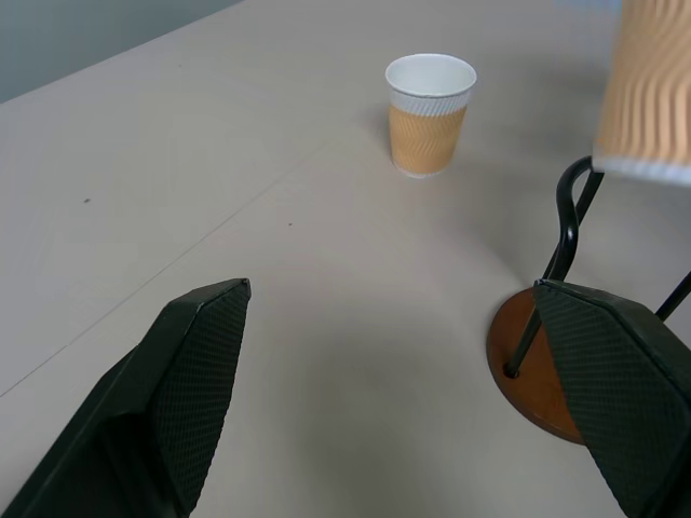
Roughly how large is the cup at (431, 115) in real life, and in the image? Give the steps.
Physical span: about 10.0 cm
Endpoints: (431, 54), (431, 175)
Span in the image = 175 - 54 = 121 px
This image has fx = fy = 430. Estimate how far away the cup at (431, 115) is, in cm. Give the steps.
Depth = focal length * physical span / span in the image = 430 * 10.0 / 121 = 35.5 cm
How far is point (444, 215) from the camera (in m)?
0.35
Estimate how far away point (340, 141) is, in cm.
42.5
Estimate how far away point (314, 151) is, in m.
0.42
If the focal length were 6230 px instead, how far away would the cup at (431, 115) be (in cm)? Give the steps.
Depth = focal length * physical span / span in the image = 6230 * 10.0 / 121 = 514.9 cm
